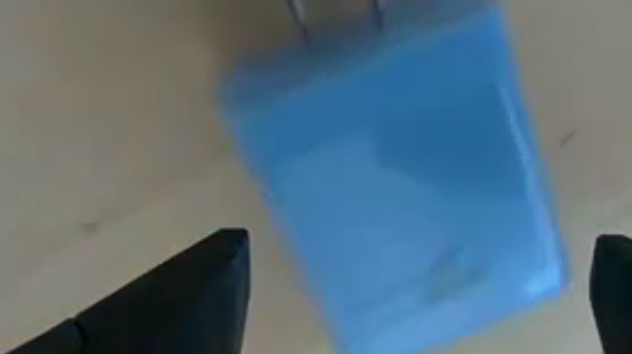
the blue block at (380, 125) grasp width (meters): 0.042
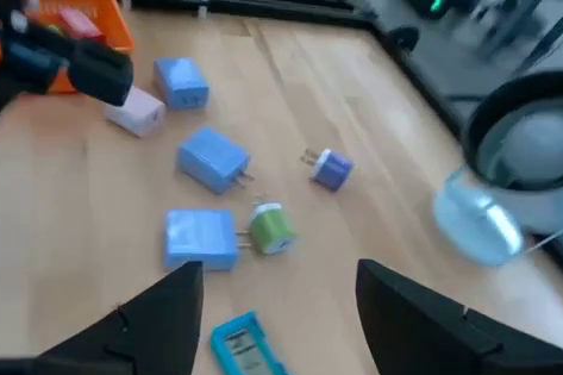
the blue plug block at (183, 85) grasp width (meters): 0.054
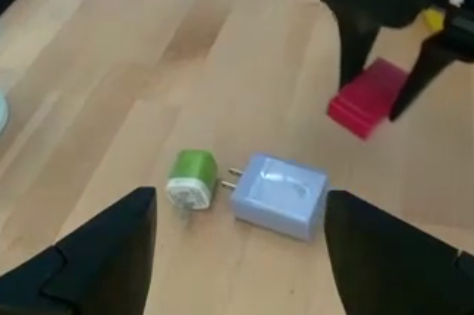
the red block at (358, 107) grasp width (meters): 0.033
